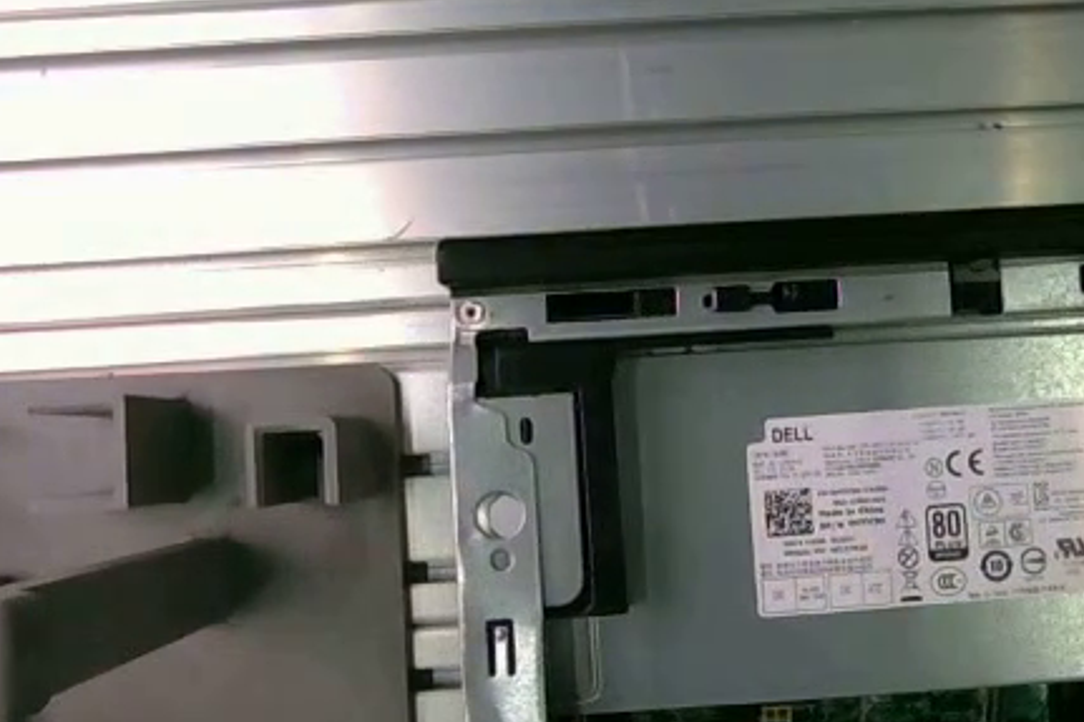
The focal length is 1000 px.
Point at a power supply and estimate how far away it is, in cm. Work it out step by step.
Pixel: (868, 534)
Edges: (840, 277), (869, 694)
Span in pixels = √((869 - 840)² + (694 - 277)²) = 418 px
Actual span ≈ 9.0 cm
Distance from the camera = focal length × actual span / span in pixels = 1000 × 9.0 / 418 = 21.5 cm
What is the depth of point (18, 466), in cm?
36.4
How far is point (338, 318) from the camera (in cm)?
37.3
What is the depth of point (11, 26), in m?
0.38
